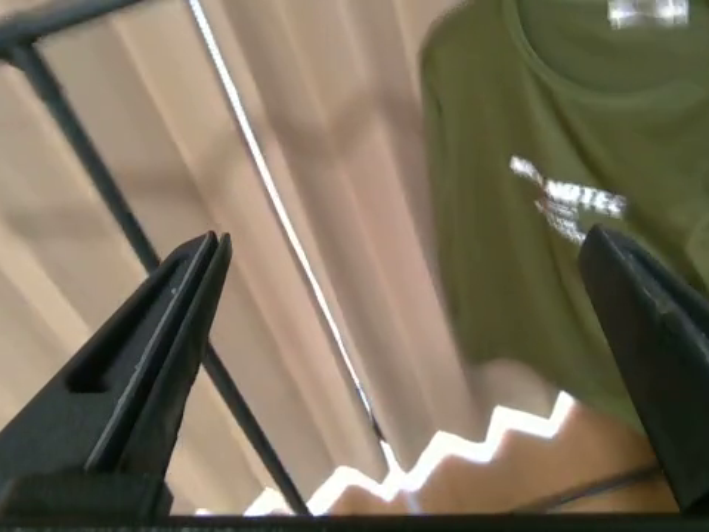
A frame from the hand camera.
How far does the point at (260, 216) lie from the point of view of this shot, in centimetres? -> 66.5 cm
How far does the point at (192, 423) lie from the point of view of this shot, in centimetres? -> 89.5 cm
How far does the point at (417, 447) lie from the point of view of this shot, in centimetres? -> 98.6 cm
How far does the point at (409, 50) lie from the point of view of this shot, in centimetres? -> 59.7 cm
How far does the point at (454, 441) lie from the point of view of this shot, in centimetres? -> 99.7 cm
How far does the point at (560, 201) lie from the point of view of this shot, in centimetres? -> 44.8 cm
